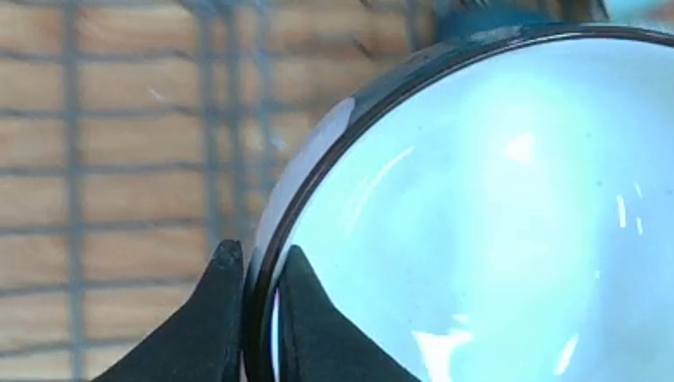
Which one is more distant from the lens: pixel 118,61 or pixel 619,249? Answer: Pixel 118,61
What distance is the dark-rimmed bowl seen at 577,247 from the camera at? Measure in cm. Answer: 17.6 centimetres
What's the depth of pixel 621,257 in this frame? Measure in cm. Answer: 17.7 centimetres
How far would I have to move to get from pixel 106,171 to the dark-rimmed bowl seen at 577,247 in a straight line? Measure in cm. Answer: 26.4 centimetres
